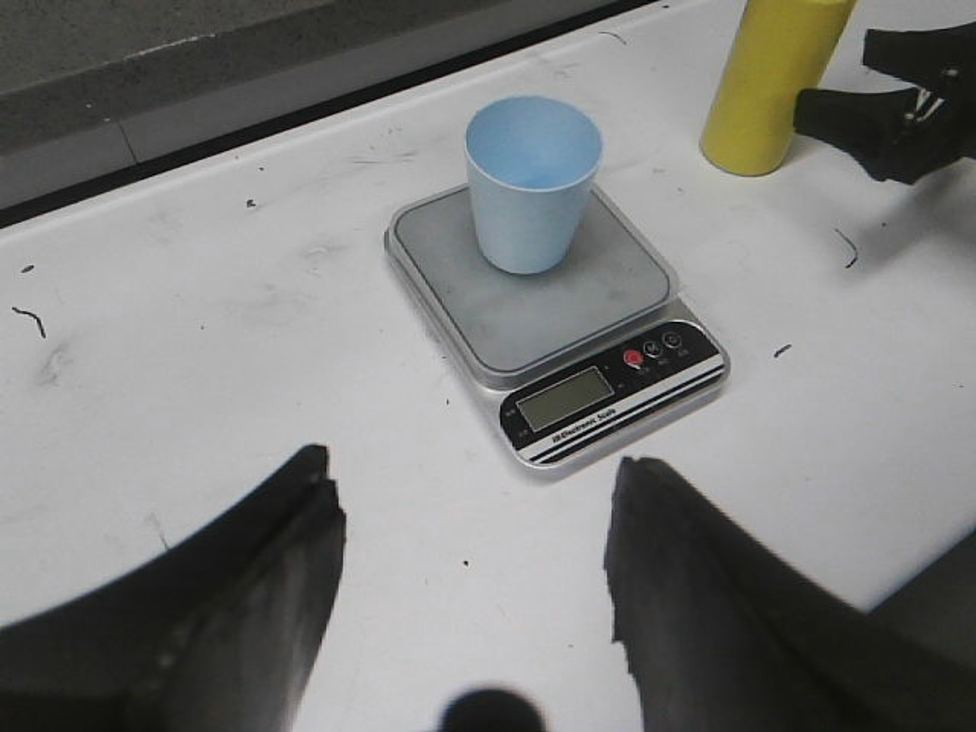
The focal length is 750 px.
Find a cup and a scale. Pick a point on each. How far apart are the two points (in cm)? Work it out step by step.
Cup: pixel (534, 148), depth: about 43.7 cm
Scale: pixel (584, 354), depth: about 43.7 cm
Difference in the image plane: about 12.4 cm
Depth difference = 43.7 - 43.7 = 0.0 cm
Straight-line distance = sqrt(difference in the image plane^2 + depth difference^2) = sqrt(12.4^2 + 0.0^2) = 12.4 cm
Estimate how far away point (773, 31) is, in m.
0.472
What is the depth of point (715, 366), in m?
0.438
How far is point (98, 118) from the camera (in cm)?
49.1
